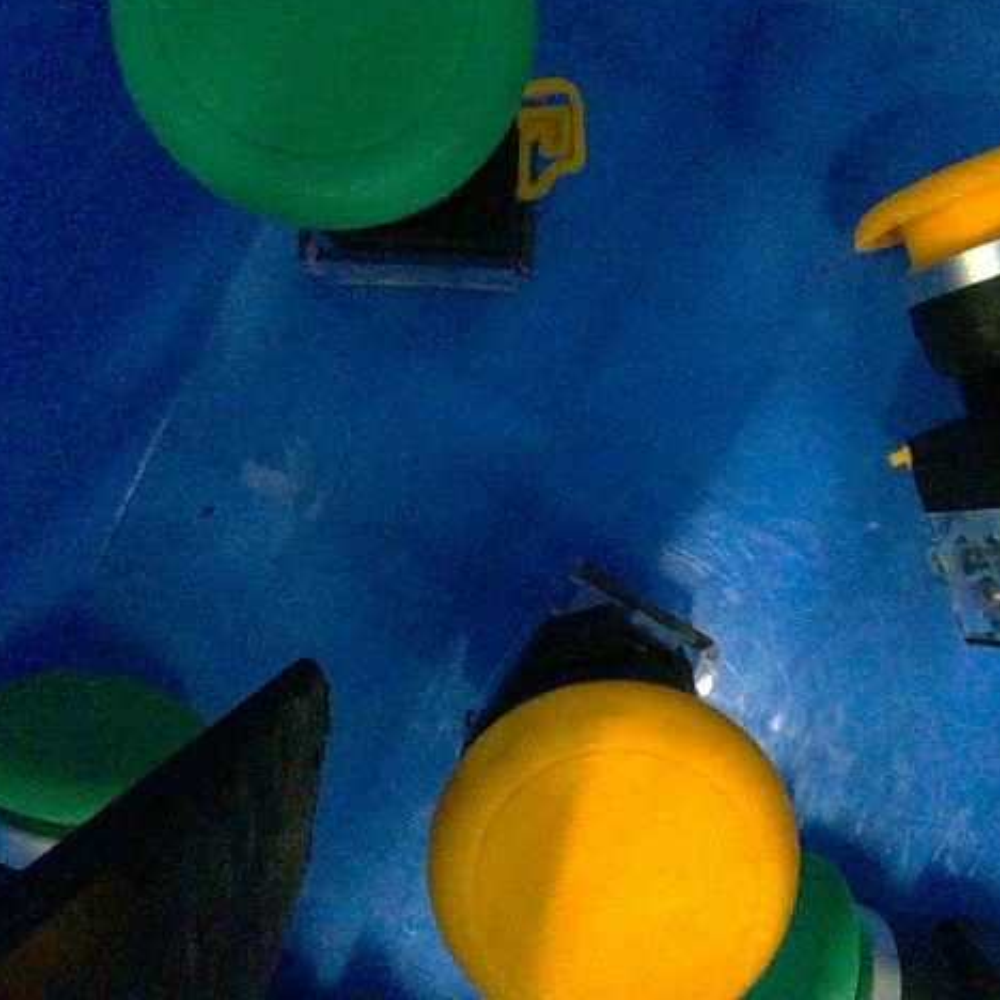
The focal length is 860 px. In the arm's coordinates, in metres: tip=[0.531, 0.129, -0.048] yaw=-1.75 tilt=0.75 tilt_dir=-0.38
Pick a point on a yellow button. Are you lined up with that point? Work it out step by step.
Yellow button: at (614, 840)
Spot straight below the gripper: (663, 678)
Offset right in the picture ≈ -0.009 m
Offset up in the picture ≈ -0.016 m
Picture right, in the arm's axes = (cos(yaw), sin(yaw)) = (cos(-1.75), sin(-1.75)) = (-0.178, -0.984)
Picture up, in the arm's axes = (-sin(yaw), cos(yaw)) = (0.984, -0.178)
Move = offset right × picture right + offset up × picture up = -0.009 × (-0.178, -0.984) + (-0.016) × (0.984, -0.178) = (-0.014, 0.012) m
Target = tip + move = (0.531, 0.129) + (-0.014, 0.012) = (0.517, 0.141) m
Distance to move = √((-0.014)² + 0.012²) = 0.018 m
Lined up (within 0.02 m)? 0.018 < 0.02, so yes
